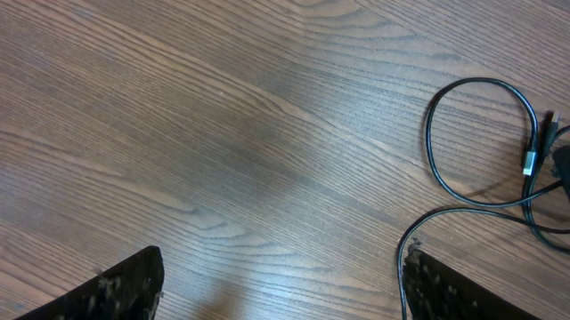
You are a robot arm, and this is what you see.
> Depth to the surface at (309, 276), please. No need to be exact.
Approx. 361 mm.
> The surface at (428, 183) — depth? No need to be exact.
Approx. 335 mm.
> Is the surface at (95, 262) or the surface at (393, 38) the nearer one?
The surface at (393, 38).
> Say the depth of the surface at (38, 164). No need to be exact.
Approx. 350 mm.
